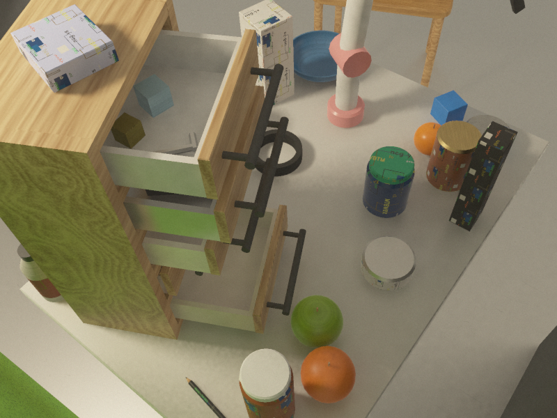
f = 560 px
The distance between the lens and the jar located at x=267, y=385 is 64.6 centimeters.
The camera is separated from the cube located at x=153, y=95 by 61.1 centimeters.
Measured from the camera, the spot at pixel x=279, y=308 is 81.4 centimeters away.
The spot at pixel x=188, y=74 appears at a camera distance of 67.2 centimeters.
